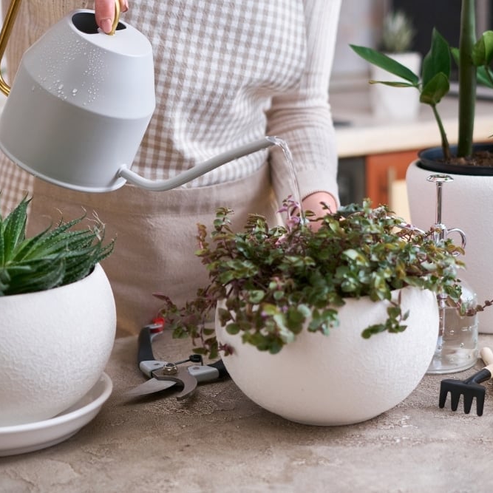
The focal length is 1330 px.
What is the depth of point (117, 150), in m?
1.147
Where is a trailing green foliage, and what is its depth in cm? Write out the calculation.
Pixel: (308, 274)
Edge pixels: (157, 296), (457, 247)
Size in the image = √((457 − 157)² + (296 − 247)²) = 304 px
Actual size ≈ 26.2 cm
Distance = focal length × actual size / size in the image = 1330 × 26.2 / 304 = 114.6 cm
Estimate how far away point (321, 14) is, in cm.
158.0
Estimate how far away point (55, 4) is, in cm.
145.8
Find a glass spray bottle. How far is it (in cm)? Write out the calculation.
Pixel: (449, 313)
Edge pixels: (443, 174), (458, 369)
Size in the image = √((458 − 443)² + (369 − 174)²) = 196 px
Actual size ≈ 19.4 cm
Distance = focal length × actual size / size in the image = 1330 × 19.4 / 196 = 131.6 cm
